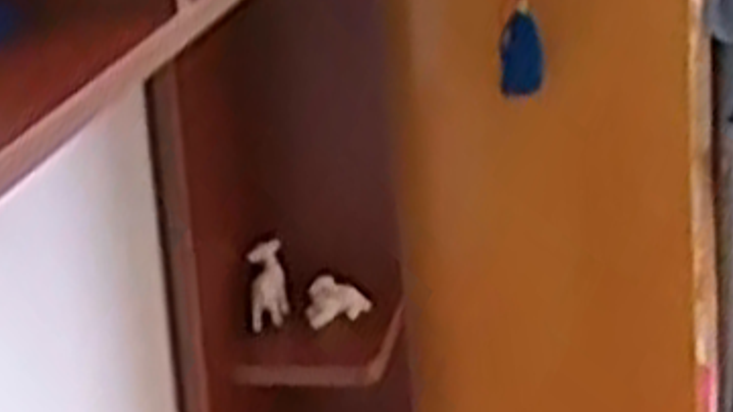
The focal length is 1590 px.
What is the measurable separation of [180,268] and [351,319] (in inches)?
5.52

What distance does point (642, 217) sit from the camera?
3.252 feet

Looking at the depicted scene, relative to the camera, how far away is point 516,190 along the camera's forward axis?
40.50 inches

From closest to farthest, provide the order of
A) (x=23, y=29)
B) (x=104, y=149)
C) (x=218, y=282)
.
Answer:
(x=23, y=29) → (x=104, y=149) → (x=218, y=282)

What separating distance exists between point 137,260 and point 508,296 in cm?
29.5

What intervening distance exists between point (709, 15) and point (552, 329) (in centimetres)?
75.5

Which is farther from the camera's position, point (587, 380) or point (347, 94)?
point (587, 380)

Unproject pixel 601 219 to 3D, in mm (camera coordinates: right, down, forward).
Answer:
(149, 8, 1004)

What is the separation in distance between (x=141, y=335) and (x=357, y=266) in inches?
6.42

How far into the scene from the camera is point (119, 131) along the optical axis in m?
0.847

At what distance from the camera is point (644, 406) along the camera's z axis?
1.056 meters

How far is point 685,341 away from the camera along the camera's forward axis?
1.025m

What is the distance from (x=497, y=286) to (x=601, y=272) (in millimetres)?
81

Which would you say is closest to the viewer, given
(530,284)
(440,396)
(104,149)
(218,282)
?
(104,149)

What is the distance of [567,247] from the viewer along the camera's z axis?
3.386ft

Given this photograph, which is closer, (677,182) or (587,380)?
(677,182)

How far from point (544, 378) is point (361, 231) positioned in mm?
194

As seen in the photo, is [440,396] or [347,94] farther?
[440,396]

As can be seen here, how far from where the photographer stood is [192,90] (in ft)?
2.994

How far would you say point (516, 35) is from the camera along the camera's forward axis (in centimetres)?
94.9

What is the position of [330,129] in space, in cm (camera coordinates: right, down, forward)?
(-2.1, -4.6, 96.9)

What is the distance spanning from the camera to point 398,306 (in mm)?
1007

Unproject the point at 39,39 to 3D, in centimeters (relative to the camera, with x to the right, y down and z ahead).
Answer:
(-12.7, -6.5, 63.3)
